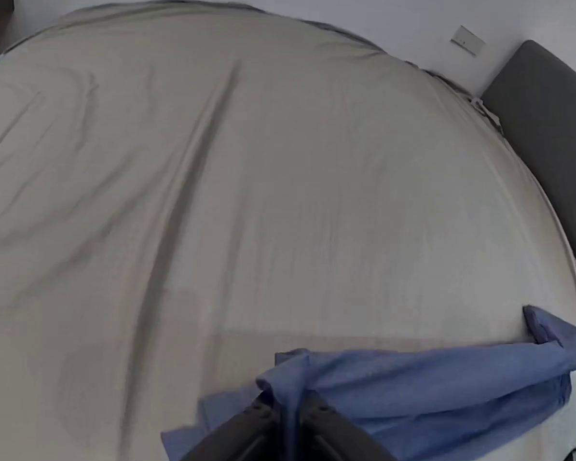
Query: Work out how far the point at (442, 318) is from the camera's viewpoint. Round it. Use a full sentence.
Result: In this image, the depth of the point at (442, 318) is roughly 12 in.
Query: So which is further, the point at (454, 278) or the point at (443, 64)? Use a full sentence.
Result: For the point at (454, 278) versus the point at (443, 64), the deeper object is the point at (443, 64).
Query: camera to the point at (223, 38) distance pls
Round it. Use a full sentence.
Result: Along the camera's viewing axis, the point at (223, 38) is 23 in out.
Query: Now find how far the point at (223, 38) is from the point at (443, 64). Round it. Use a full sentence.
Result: The real-world distance between the point at (443, 64) and the point at (223, 38) is approximately 41 in.
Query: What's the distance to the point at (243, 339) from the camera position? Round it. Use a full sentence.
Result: Along the camera's viewing axis, the point at (243, 339) is 9 in out.
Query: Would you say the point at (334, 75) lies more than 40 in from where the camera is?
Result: Nope.
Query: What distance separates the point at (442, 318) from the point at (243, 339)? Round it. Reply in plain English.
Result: Straight-line distance, the point at (442, 318) to the point at (243, 339): 10 in.
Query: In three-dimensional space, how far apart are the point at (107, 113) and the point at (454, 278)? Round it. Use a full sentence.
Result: The actual distance between the point at (107, 113) and the point at (454, 278) is close to 22 in.
